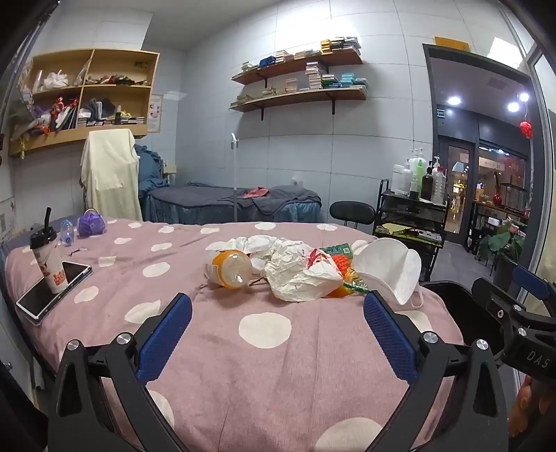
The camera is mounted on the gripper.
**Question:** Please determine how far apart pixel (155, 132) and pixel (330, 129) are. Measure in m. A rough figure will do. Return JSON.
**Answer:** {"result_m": 2.4}

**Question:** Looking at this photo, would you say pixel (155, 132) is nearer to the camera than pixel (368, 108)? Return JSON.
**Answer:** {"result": false}

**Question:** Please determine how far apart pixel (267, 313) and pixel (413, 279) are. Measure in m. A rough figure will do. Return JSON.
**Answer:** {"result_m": 0.2}

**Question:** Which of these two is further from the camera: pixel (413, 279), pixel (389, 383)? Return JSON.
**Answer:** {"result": "pixel (413, 279)"}

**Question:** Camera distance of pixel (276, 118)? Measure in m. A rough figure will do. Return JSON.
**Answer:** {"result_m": 1.7}

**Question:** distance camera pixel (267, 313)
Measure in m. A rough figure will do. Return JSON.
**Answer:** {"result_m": 0.3}

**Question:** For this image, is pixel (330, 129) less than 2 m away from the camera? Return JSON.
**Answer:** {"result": true}

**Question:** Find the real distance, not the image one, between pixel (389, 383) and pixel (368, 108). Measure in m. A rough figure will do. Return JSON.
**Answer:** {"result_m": 1.6}

